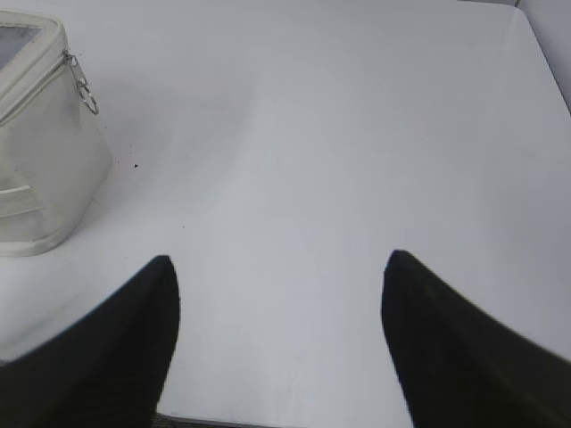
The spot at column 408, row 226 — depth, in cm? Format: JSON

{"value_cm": 40.9}

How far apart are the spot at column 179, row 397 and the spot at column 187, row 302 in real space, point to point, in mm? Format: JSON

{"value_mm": 72}

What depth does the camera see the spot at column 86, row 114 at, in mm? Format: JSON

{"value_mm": 373}

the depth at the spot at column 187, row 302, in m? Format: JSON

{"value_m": 0.362}

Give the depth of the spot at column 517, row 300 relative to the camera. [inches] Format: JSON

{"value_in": 14.5}

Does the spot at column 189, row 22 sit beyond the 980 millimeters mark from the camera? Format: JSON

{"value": false}

